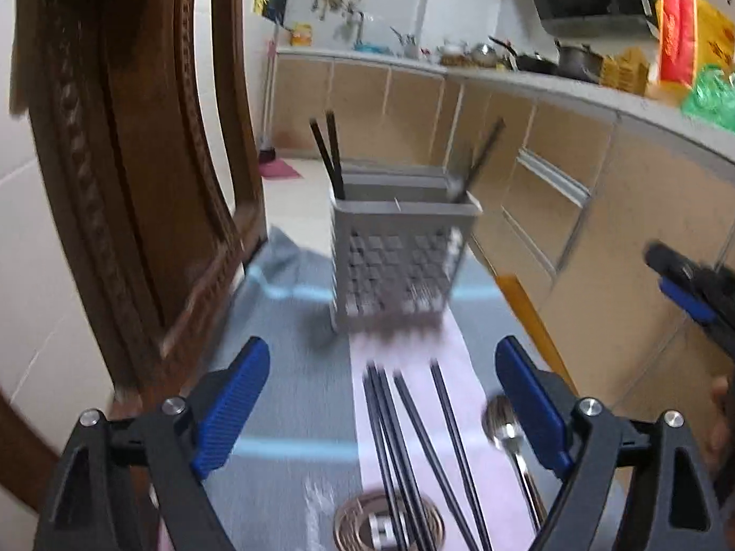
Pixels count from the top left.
1. Judging from the image, how far is the dark chopstick at x=369, y=388 from the black chopstick at x=446, y=489 (metres)?
The dark chopstick at x=369, y=388 and the black chopstick at x=446, y=489 sit about 0.125 metres from each other.
2. The grey utensil holder at x=398, y=230 — how wide is it in reality (metres)?
The grey utensil holder at x=398, y=230 is roughly 0.135 metres across.
3. Which of the grey utensil holder at x=398, y=230 and the black chopstick at x=446, y=489 is at the greater distance from the camera?
Of the pair the grey utensil holder at x=398, y=230 and the black chopstick at x=446, y=489, the one farther out is the grey utensil holder.
